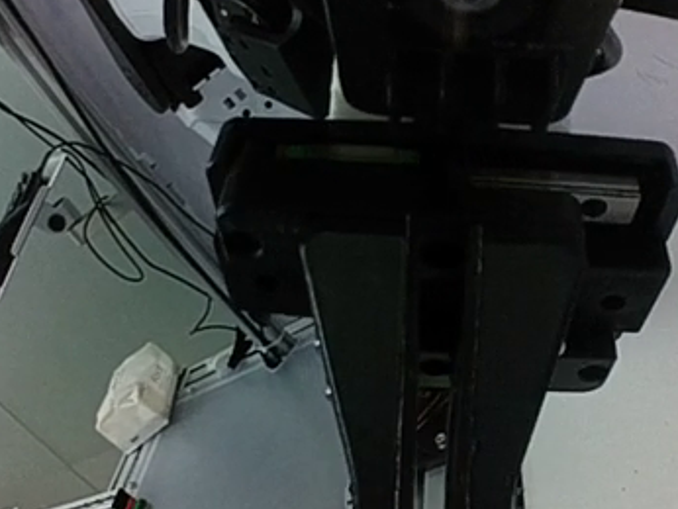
Of the two, the point at (x=259, y=235) and the point at (x=377, y=2), the one nearest the camera is the point at (x=377, y=2).
The front-to-back separation from the point at (x=506, y=439) back to the point at (x=222, y=46) is 16.8 cm.
The point at (x=10, y=253) lies at roughly 65.5 cm from the camera.
The point at (x=161, y=165) is at a depth of 74.3 cm.
